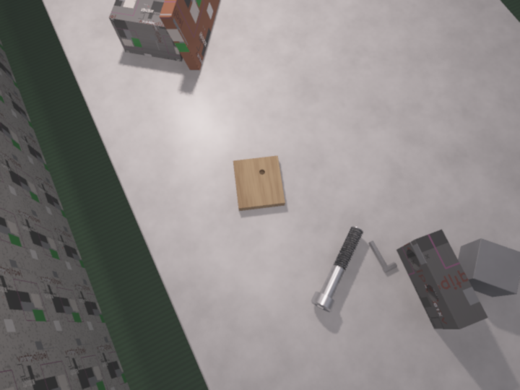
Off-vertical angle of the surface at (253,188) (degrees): 90°
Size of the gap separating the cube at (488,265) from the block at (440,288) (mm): 15 mm
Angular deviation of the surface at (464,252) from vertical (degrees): 0°
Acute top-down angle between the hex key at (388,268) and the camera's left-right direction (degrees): 64°
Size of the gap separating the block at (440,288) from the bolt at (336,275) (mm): 54 mm
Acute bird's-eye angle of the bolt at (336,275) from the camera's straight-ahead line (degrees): 27°
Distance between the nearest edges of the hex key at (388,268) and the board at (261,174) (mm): 132 mm
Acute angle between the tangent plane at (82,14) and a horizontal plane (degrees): 0°
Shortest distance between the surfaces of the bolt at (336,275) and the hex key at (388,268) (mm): 16 mm
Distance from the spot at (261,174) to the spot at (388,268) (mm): 226 mm
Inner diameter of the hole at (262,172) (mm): 9 mm
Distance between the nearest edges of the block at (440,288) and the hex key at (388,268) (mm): 11 mm
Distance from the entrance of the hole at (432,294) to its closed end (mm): 8 mm
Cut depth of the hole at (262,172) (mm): 8 mm
